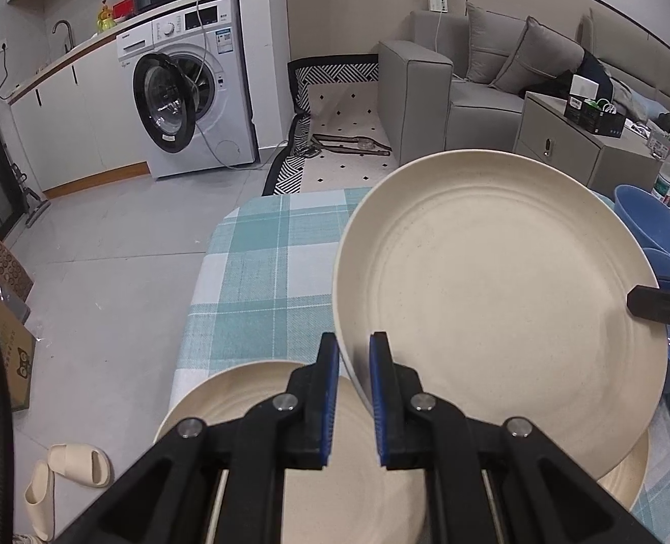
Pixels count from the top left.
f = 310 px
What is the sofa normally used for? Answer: It is used for sitting and relaxing.
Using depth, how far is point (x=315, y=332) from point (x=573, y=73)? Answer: 68.5 in
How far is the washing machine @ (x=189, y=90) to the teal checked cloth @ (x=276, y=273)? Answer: 41.1 in
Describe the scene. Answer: A gripper with dark jaws is in front of large cream plates at a table with a checked cloth, and one plate is raised above the others. Behind it are a front-loading appliance beside white cabinets, a grey sofa with cushions, and a cluttered side cabinet. A pair of pale slippers lies on the grey floor.
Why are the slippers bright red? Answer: They aren't; they're cream.
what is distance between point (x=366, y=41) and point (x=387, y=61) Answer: 15.5 in
